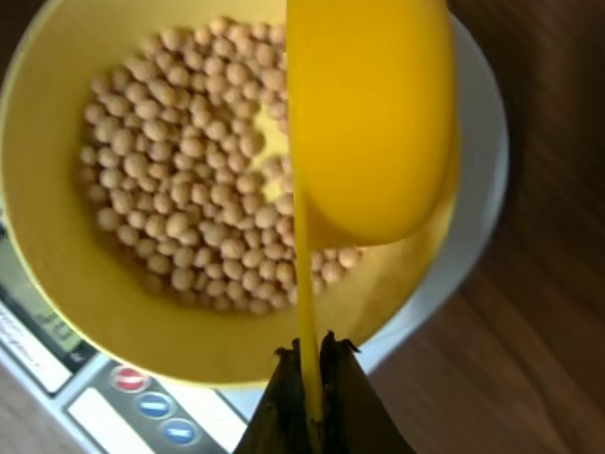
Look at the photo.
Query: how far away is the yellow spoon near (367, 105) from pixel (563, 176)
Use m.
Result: 0.145 metres
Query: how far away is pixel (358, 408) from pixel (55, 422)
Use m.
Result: 0.193 metres
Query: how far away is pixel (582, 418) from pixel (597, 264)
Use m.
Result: 0.066 metres
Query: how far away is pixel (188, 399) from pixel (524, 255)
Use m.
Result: 0.150 metres
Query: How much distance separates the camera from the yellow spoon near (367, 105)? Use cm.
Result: 9.0 centimetres
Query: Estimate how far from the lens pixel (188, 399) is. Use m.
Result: 0.186 metres
